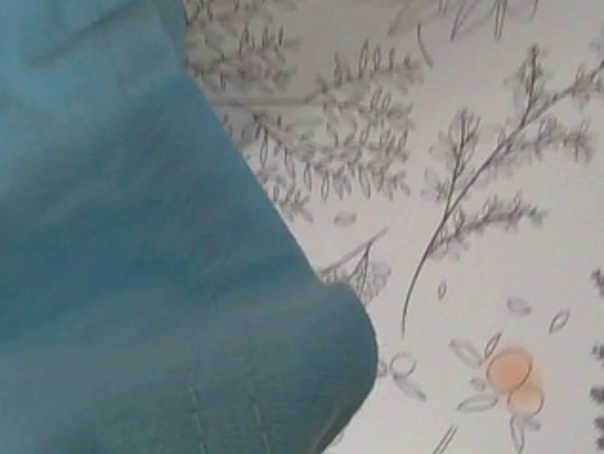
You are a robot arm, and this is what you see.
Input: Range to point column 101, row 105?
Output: 198 mm
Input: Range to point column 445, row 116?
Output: 214 mm
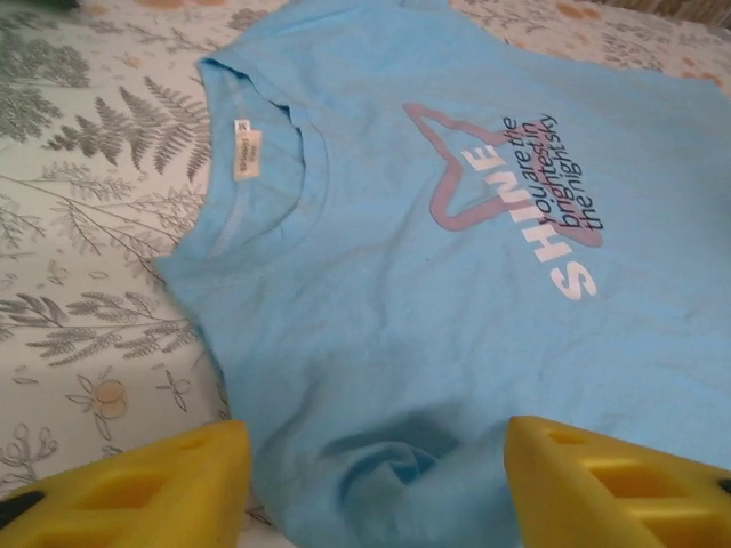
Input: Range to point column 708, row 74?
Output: 577 mm
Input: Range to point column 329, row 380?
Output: 219 mm
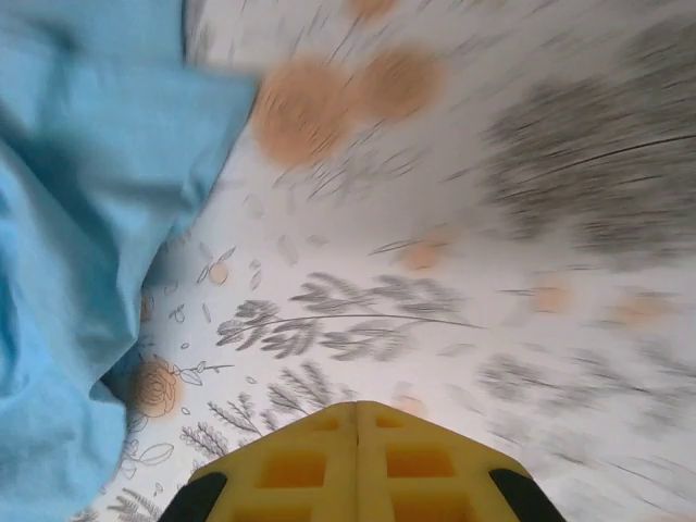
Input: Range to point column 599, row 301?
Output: 148 mm
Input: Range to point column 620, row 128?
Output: 146 mm
